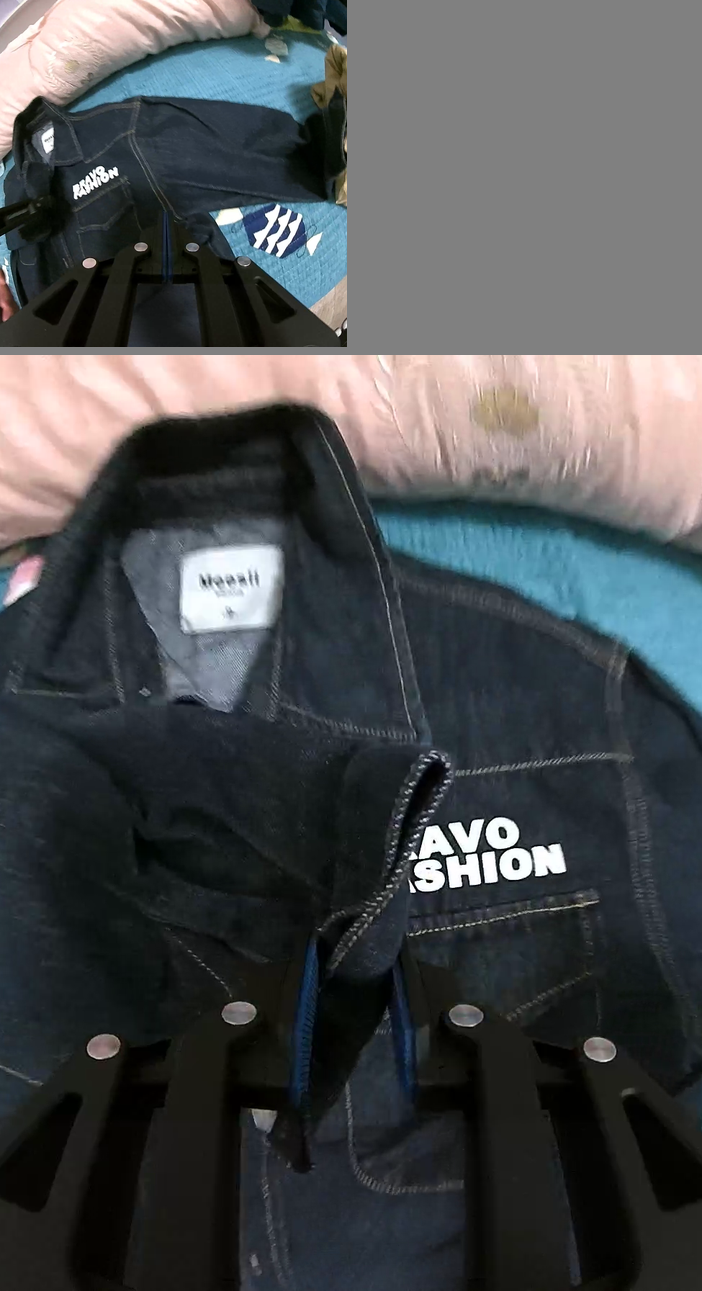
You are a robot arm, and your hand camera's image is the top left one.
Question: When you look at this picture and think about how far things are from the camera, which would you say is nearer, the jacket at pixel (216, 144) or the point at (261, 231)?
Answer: point at (261, 231)

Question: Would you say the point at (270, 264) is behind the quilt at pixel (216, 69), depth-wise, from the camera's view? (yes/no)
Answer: no

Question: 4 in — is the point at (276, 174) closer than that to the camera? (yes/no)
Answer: no

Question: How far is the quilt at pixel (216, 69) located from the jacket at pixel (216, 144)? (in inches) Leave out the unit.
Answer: 6.8

